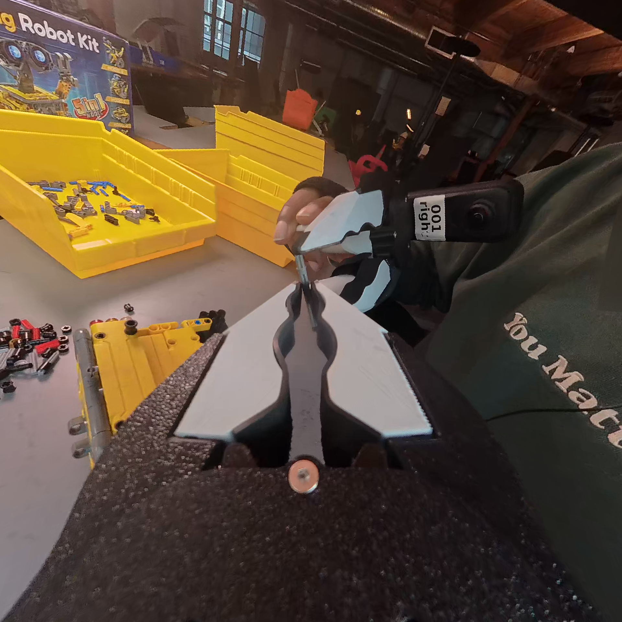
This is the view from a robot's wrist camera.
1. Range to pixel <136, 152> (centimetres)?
45.2 centimetres
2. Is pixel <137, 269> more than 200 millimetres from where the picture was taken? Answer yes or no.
yes
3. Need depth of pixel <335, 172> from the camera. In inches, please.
41.7 inches
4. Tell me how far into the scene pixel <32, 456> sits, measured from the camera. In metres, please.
0.186 metres
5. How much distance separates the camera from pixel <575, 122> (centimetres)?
456.3 centimetres
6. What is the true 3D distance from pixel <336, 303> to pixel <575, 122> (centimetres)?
720.7 centimetres
